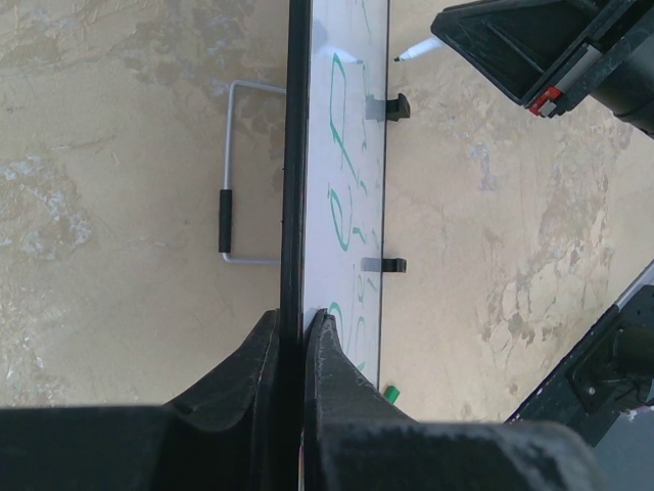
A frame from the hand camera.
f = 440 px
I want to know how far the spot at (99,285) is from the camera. 12.9 inches.
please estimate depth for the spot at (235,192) 14.7 inches.
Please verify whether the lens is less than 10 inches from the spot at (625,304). No.
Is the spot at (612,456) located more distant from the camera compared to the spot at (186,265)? Yes.
